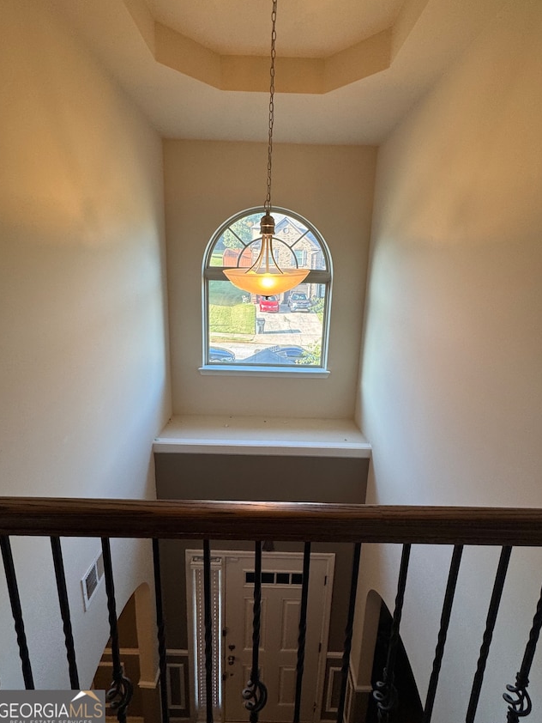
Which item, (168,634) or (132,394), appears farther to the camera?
(168,634)

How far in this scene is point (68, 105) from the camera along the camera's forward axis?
193 cm

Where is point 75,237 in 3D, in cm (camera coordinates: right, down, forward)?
(-98, -62, 201)

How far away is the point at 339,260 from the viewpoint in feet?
12.7

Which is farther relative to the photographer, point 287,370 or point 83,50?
point 287,370

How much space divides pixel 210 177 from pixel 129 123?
3.33 ft

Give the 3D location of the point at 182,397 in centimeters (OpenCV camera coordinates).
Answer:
(-93, 37, 420)

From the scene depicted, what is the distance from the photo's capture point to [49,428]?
185cm

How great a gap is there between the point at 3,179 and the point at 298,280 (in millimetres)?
1405

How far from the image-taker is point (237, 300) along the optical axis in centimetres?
402

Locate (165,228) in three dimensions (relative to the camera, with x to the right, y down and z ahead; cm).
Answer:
(-98, -124, 376)

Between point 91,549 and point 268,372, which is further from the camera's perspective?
point 268,372

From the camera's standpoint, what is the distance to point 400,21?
6.93ft

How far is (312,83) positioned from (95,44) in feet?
4.26

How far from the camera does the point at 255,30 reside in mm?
2316

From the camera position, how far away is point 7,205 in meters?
1.53

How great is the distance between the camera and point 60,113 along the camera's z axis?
1860 mm

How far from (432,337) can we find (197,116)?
7.79 ft

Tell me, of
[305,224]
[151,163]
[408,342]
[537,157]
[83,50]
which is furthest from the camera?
[305,224]

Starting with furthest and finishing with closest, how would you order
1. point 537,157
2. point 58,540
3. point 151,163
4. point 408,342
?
point 151,163, point 408,342, point 537,157, point 58,540

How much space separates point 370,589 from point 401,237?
2.91 metres

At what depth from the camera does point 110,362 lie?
2502mm

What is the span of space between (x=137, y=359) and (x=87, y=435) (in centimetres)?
93
